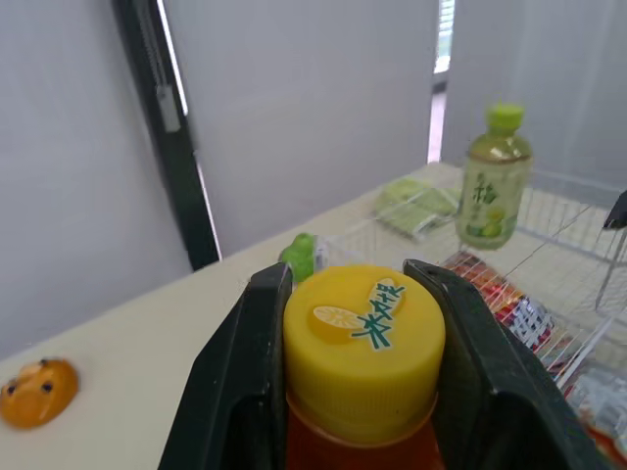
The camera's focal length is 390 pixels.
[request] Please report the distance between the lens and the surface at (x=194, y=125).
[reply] 74.6 cm
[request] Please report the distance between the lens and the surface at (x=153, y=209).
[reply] 77.6 cm
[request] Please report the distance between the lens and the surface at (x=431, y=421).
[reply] 7.5 cm
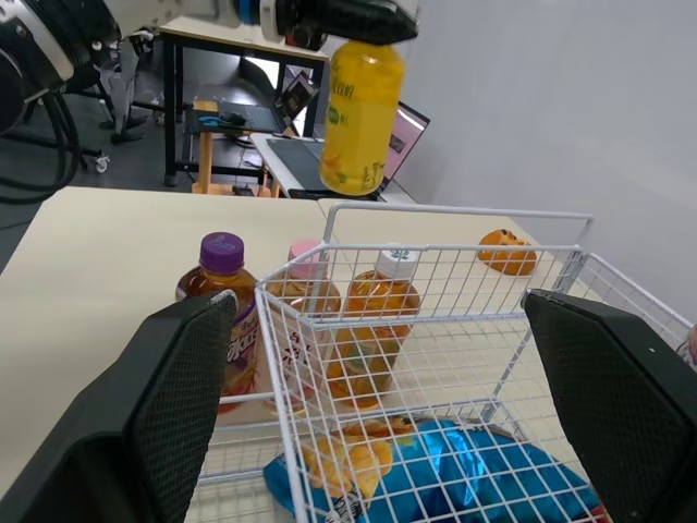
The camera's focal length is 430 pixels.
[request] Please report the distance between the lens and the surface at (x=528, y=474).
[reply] 24.4 cm
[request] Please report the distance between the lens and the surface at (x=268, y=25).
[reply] 30.6 cm
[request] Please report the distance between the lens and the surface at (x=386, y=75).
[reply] 31.7 cm
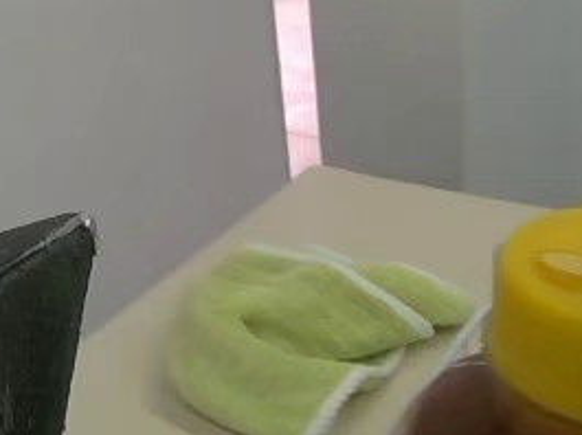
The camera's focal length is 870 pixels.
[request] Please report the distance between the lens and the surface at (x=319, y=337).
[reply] 53.0 cm
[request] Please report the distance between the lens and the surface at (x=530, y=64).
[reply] 91.6 cm
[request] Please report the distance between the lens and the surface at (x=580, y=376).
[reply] 9.9 cm
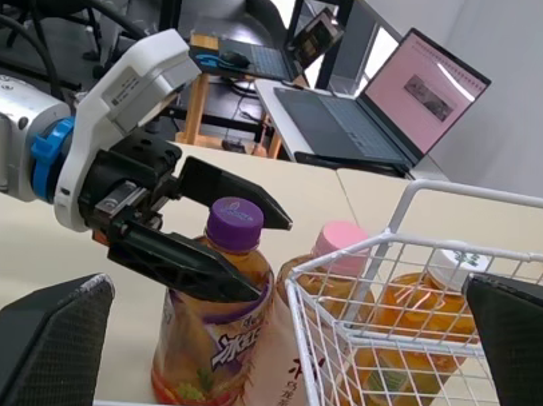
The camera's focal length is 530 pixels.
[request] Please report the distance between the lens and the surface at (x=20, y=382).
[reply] 6.1 cm
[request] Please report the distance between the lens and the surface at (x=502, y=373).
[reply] 9.0 cm
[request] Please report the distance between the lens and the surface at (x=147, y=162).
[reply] 27.3 cm
